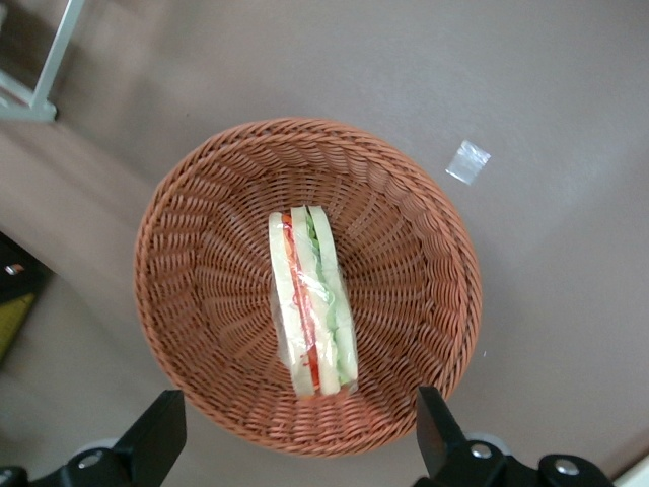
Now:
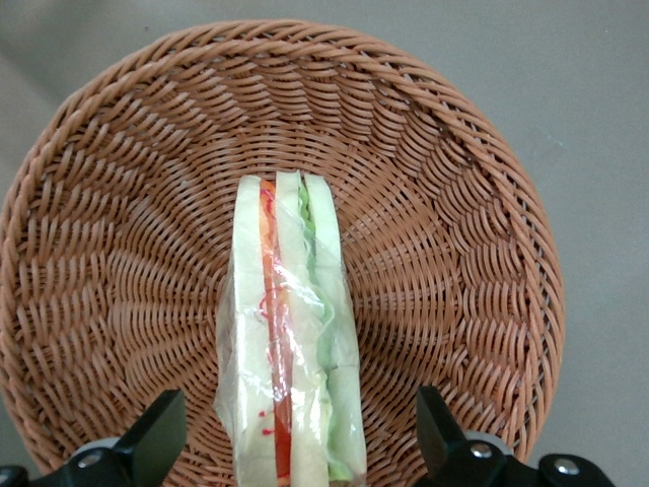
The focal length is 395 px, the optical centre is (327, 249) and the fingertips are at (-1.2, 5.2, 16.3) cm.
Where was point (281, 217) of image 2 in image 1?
[297, 241]
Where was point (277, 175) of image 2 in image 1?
[291, 210]
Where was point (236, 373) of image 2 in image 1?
[286, 338]
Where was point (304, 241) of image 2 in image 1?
[313, 255]
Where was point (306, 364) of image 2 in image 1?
[321, 328]
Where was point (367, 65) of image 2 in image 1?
[333, 141]
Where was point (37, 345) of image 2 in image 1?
[168, 332]
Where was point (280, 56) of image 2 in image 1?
[279, 141]
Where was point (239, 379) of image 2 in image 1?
[288, 341]
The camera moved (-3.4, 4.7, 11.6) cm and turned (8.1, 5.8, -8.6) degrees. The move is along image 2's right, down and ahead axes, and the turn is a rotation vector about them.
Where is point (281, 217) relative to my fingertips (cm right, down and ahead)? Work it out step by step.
In image 1: (297, 241)
Lens distortion: small
Without the rotation = (297, 241) rotated by (-8.1, -5.8, 8.6) degrees = (253, 290)
Parallax in y = 290 - 217 = 73 px
Pixels from centre = 290 - 249 = 41 px
Depth = (focal length * move down - pixels from centre * move ahead) / parallax = (395 * 4.7 - 41 * 11.6) / 73 = (1856.5 - 475.6) / 73 = 1380.9 / 73 = 18.9 cm
Right of the camera = (x - centre x) * depth / focal length = (281 - 327) * 18.9 / 395 = -2.2 cm
Down from the camera = (y - centre y) * depth / focal length = (217 - 249) * 18.9 / 395 = -1.5 cm
From the fingertips = (right, down, depth) - fingertips = (-2.2, -1.5, 18.9) - (-1.2, 5.2, 16.3) = (-1.0, -6.7, 2.6) cm
Would closing now pinch that exact spot? no
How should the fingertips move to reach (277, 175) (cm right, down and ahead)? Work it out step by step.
In image 1: (291, 210)
Lens distortion: small
Without the rotation = (291, 210) rotated by (-8.1, -5.8, 8.6) degrees = (253, 258)
Parallax in y = 258 - 175 = 83 px
Pixels from centre = 258 - 249 = 9 px
Depth = (focal length * move down - pixels from centre * move ahead) / parallax = (395 * 4.7 - 9 * 11.6) / 83 = (1856.5 - 104.4) / 83 = 1752.1 / 83 = 21.1 cm
Right of the camera = (x - centre x) * depth / focal length = (277 - 327) * 21.1 / 395 = -2.7 cm
Down from the camera = (y - centre y) * depth / focal length = (175 - 249) * 21.1 / 395 = -4.0 cm
From the fingertips = (right, down, depth) - fingertips = (-2.7, -4.0, 21.1) - (-1.2, 5.2, 16.3) = (-1.5, -9.2, 4.8) cm
Would closing now pinch that exact spot? no
